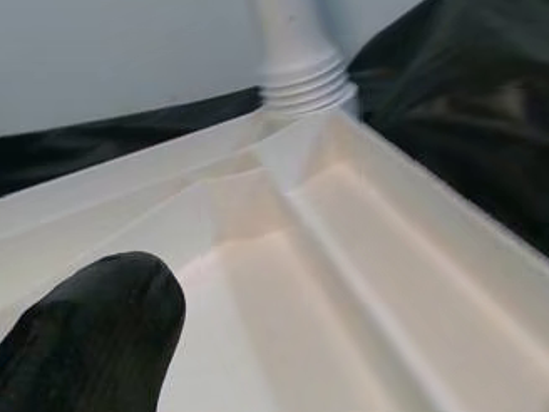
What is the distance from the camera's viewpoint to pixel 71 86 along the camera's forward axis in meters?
0.527

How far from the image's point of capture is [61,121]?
1.769 feet

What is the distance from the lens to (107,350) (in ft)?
0.262

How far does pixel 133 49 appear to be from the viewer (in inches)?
19.88

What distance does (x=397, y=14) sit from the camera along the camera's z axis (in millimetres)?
453

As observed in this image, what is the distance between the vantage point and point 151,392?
0.312 ft

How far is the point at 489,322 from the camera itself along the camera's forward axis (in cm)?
22.8

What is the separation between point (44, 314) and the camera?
0.081m

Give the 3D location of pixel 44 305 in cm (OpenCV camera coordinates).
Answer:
(-2.7, 1.2, 8.3)

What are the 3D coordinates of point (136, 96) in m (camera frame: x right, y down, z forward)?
(-0.105, -0.084, 0.517)

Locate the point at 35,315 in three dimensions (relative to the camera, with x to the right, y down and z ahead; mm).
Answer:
(-28, 13, 82)

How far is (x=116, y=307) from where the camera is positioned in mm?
84
